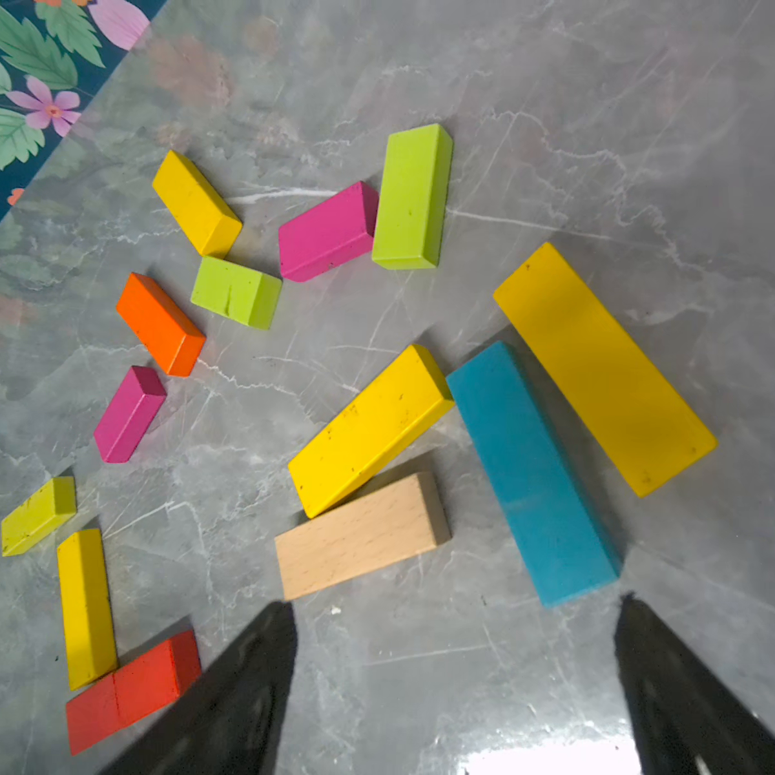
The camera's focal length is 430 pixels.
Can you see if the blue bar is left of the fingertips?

No

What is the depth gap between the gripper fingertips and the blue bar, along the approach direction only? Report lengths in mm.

Approx. 68 millimeters

